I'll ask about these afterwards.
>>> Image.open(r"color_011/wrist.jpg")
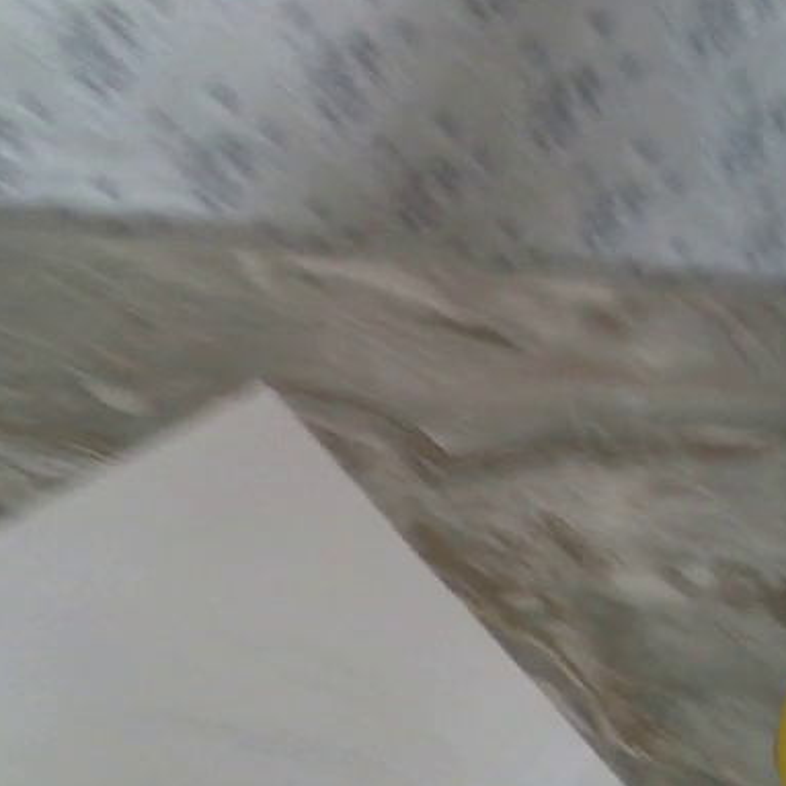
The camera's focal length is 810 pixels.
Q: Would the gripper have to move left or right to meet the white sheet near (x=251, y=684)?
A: left
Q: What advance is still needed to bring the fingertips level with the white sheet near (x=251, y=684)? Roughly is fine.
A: 17 cm
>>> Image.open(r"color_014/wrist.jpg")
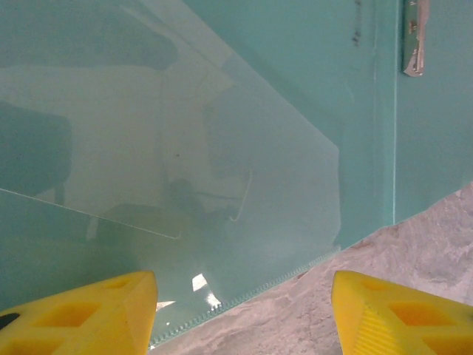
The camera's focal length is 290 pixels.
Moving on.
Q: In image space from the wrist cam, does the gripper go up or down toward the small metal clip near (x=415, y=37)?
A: up
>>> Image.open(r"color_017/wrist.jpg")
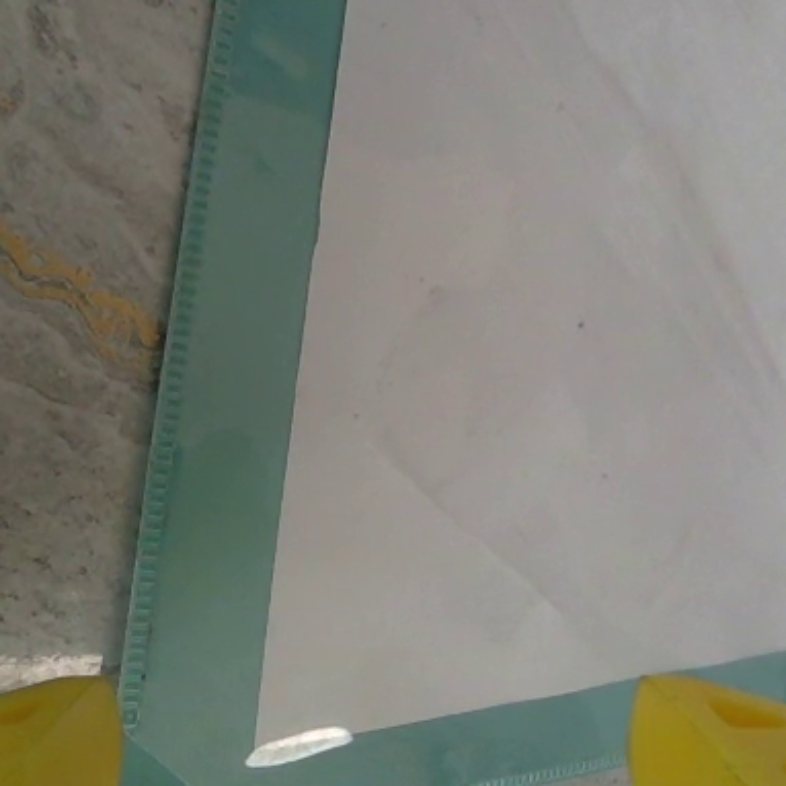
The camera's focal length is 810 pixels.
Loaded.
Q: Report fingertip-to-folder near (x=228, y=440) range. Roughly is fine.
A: 5 cm
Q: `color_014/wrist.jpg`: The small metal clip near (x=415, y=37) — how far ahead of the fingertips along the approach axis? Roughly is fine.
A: 14 cm
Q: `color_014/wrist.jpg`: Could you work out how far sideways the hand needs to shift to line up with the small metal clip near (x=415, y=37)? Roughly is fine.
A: right: 11 cm
